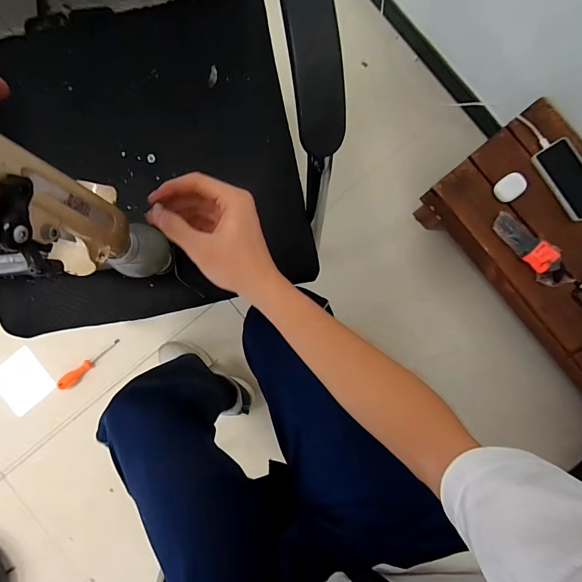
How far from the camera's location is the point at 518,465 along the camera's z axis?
28.3cm

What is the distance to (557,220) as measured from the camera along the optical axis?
79.7 centimetres

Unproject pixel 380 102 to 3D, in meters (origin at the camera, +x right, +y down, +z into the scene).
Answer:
(0.225, -0.486, 0.992)

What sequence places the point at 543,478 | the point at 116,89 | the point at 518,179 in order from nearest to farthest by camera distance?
the point at 543,478 → the point at 116,89 → the point at 518,179

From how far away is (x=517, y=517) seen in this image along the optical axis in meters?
0.231

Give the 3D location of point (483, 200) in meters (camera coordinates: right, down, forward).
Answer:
(0.400, -0.186, 0.809)

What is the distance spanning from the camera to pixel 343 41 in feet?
3.245

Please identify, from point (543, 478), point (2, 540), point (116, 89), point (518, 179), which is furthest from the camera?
point (2, 540)

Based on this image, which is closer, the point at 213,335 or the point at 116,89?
the point at 116,89

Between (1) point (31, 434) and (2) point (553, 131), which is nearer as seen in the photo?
(2) point (553, 131)

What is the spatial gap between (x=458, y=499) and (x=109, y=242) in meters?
0.358

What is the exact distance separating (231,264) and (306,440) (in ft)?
0.859

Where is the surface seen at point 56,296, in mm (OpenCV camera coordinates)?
(-337, 9, 484)

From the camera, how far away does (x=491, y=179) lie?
80.9 cm

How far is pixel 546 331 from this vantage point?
2.674 feet

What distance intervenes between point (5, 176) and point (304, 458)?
40.9 cm

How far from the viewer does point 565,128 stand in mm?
805

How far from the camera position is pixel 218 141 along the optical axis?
0.529 m

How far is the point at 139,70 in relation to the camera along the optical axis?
52.1cm

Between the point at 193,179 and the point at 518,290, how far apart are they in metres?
0.744

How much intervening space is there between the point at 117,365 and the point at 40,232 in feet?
2.639

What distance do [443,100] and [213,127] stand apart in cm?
72.9

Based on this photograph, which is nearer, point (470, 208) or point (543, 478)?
point (543, 478)
